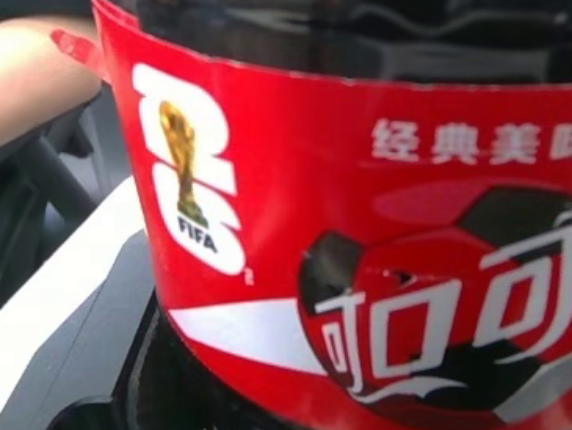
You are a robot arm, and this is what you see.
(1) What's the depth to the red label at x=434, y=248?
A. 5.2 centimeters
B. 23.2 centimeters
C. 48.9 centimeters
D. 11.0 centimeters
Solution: A. 5.2 centimeters
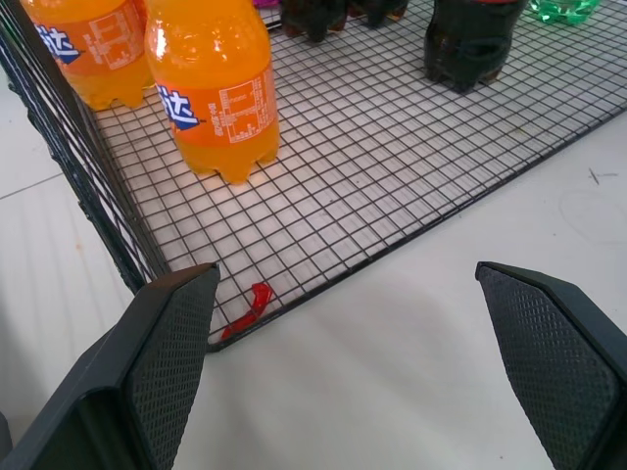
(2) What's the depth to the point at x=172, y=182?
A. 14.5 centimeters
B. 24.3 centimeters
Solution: B. 24.3 centimeters
